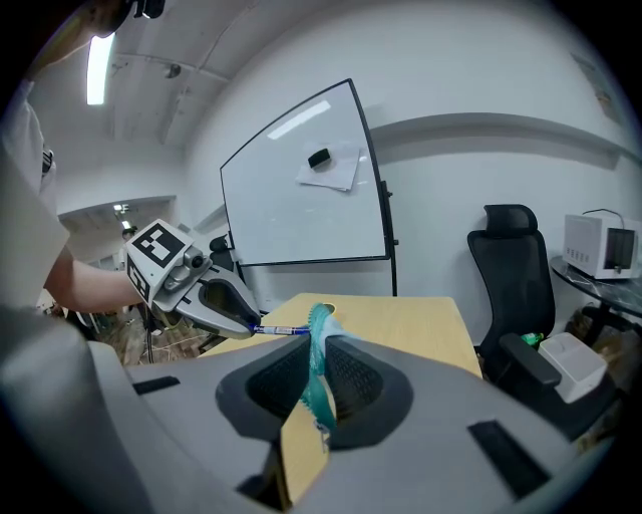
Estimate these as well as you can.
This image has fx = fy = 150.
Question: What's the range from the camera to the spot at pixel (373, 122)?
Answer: 58.8 cm

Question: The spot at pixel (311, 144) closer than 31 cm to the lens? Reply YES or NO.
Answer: NO

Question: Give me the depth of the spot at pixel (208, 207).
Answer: 158.8 cm

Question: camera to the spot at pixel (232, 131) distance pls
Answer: 108.6 cm

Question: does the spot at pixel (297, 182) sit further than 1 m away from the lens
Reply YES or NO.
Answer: NO

